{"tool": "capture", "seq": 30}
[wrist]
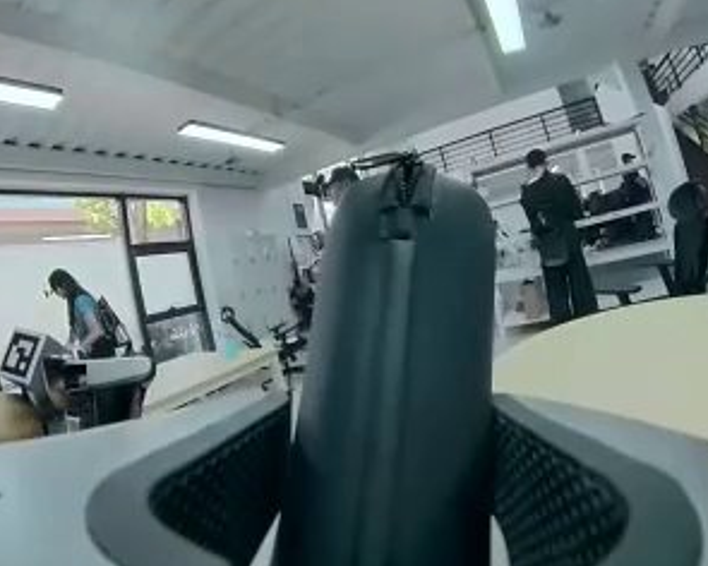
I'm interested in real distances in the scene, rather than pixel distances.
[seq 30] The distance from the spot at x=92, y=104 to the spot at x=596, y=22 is 4.7 m.
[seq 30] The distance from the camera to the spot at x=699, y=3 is 2.0 m.
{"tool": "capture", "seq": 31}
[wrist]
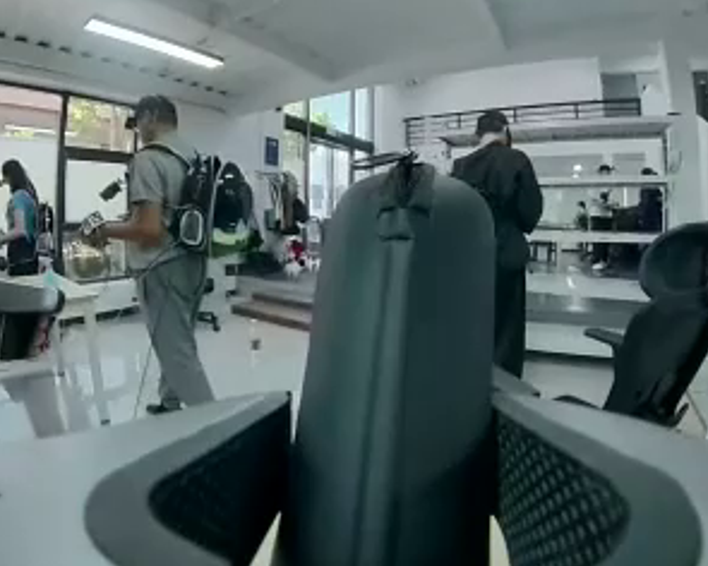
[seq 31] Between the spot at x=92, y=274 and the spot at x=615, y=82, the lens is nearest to the spot at x=92, y=274.
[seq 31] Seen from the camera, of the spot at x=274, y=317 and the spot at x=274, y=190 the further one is the spot at x=274, y=190.
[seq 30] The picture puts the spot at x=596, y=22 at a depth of 2.5 m.
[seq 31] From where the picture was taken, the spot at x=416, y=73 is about 3.2 m away.
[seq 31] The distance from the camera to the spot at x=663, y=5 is 1.7 m.
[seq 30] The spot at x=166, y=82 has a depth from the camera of 2.2 m.
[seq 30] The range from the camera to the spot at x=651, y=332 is 1.0 m.
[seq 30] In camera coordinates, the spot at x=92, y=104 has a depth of 2.5 m.
